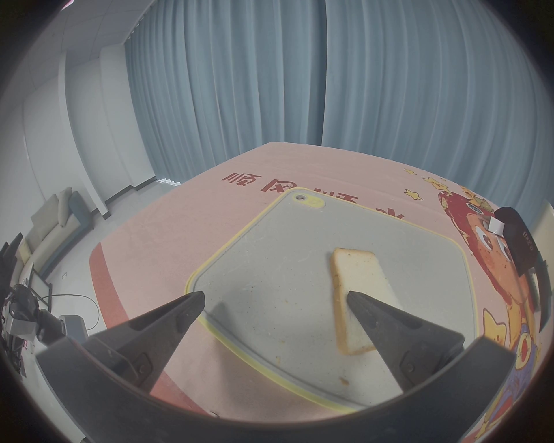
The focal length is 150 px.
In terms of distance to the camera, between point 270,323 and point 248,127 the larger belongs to point 248,127.
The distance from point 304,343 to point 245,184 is 9.2 inches.
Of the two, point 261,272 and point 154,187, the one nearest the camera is point 261,272.
